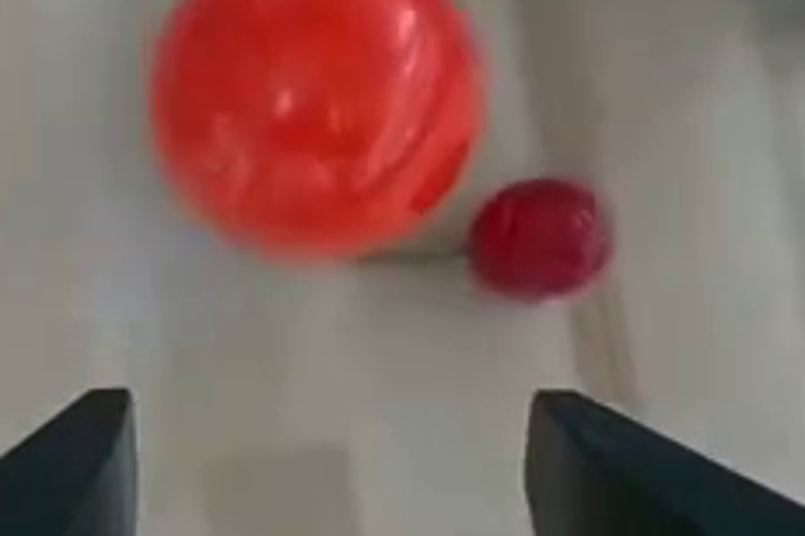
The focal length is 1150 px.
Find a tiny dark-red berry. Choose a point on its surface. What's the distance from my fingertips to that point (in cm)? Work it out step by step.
Where the fingertips would meet: at (366, 440), depth ≈ 10.9 cm
Tiny dark-red berry: at (540, 232), depth ≈ 19.3 cm
Forward = object depth - fingertip depth = 19.3 - 10.9 = 8.4 cm
Right of the fingertips ≈ 3.8 cm
Down from the fingertips ≈ -2.1 cm
Straight-line distance = √(forward² + right² + down²) = √(8.4² + 3.8² + (-2.1)²) = 9.5 cm
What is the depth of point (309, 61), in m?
0.172
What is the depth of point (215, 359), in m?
0.213
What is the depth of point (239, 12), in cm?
17.6
